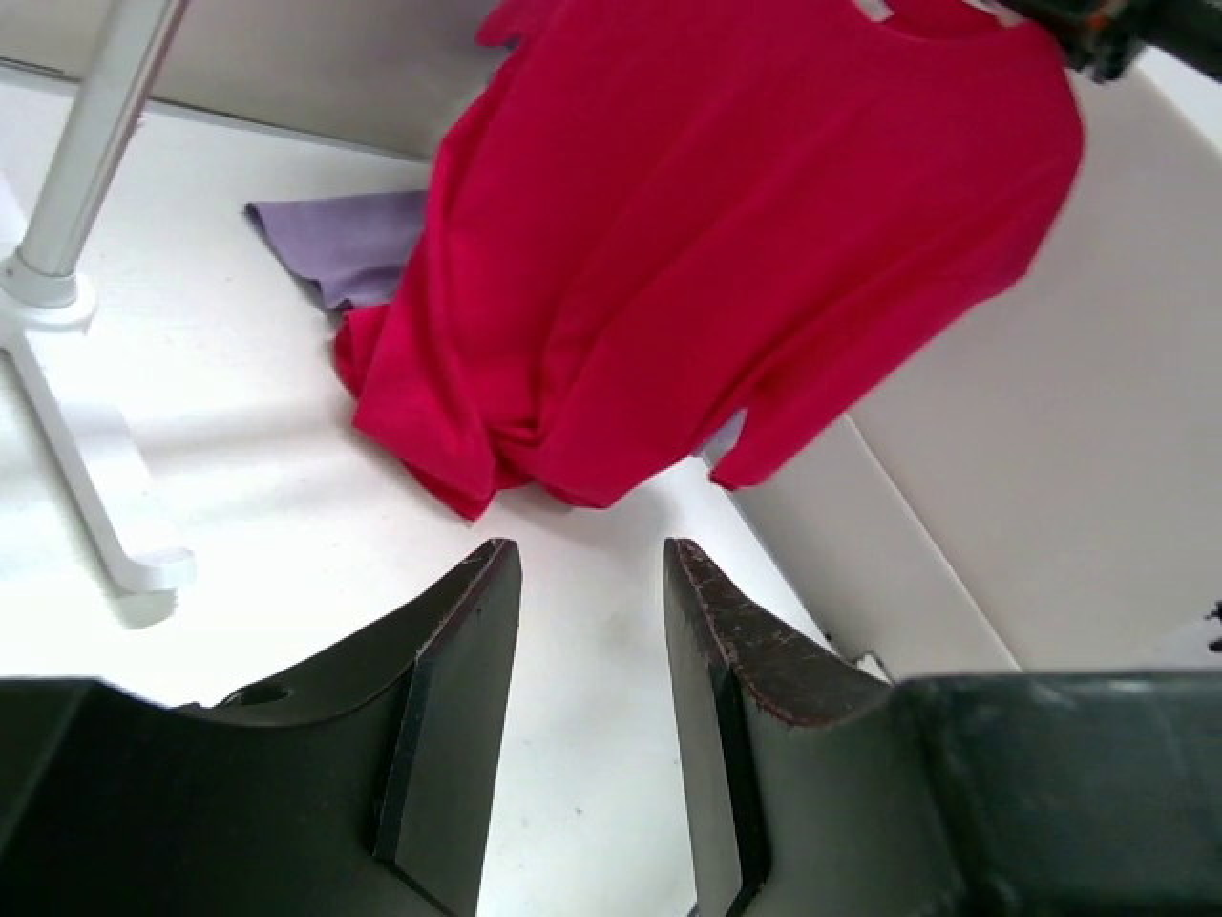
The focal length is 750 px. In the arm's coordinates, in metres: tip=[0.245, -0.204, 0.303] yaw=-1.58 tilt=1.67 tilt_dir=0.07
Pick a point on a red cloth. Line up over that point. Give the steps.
Red cloth: at (711, 209)
Where the gripper would land: (147, 911)
Gap right in the picture ≈ 0.134 m
Gap up in the picture ≈ 0.417 m
Picture right, in the arm's axes = (cos(yaw), sin(yaw)) = (cos(-1.58), sin(-1.58)) = (-0.009, -1.000)
Picture up, in the arm's axes = (-sin(yaw), cos(yaw)) = (1.000, -0.009)
Move = gap right × picture right + gap up × picture up = 0.134 × (-0.009, -1.000) + 0.417 × (1.000, -0.009) = (0.416, -0.138) m
New position = tip + move = (0.245, -0.204) + (0.416, -0.138) = (0.661, -0.342) m
Length of the move = √(0.416² + (-0.138)²) = 0.438 m
Lined up before moving (within 0.02 m)? 0.438 ≥ 0.02, so no
